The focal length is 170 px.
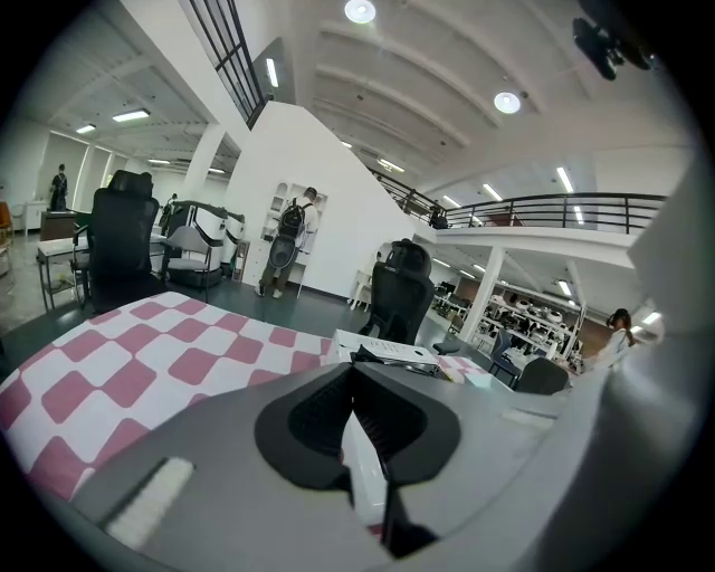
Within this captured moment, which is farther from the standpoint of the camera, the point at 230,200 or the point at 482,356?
the point at 482,356

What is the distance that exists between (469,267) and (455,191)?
3.71 metres

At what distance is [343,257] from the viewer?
10.875ft

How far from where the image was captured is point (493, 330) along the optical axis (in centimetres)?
345.3

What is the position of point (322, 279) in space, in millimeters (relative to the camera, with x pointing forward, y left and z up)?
(3321, 619, 53)

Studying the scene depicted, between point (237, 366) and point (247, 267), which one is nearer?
point (237, 366)

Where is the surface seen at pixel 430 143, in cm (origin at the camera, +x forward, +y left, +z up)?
(497.1, -296.3, 532.3)

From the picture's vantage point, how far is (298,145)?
2553mm

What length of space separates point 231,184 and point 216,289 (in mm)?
2047

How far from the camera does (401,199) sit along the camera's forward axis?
520.0 cm

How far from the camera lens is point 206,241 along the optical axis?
1595mm

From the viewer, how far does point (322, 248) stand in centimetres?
312.8

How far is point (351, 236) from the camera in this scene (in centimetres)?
323.6

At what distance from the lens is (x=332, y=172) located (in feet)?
9.25

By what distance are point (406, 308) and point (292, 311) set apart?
181.3 centimetres

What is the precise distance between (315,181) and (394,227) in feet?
6.12

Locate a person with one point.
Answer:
(308, 216)

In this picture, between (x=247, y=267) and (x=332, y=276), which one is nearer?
(x=247, y=267)

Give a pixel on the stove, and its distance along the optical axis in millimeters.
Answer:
[394, 352], 344 millimeters
